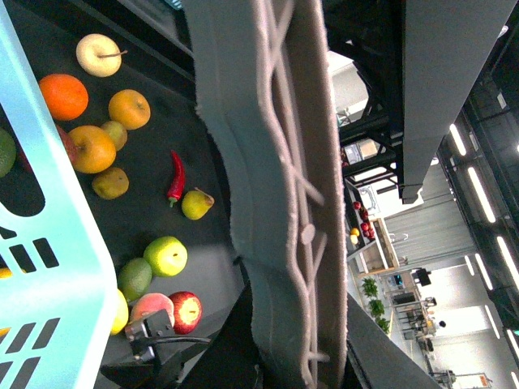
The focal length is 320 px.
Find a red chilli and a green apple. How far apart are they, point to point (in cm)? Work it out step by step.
Red chilli: at (176, 177), depth ≈ 79.9 cm
Green apple: at (165, 254), depth ≈ 61.9 cm
Gap in the image plane ≈ 16.1 cm
Depth gap = 79.9 − 61.9 = 18.0 cm
Straight-line distance = √(gap in the image plane² + depth gap²) = √(16.1² + 18.0²) = 24.1 cm
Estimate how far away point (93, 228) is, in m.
0.21
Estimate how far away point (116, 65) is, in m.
0.66
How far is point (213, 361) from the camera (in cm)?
6.2
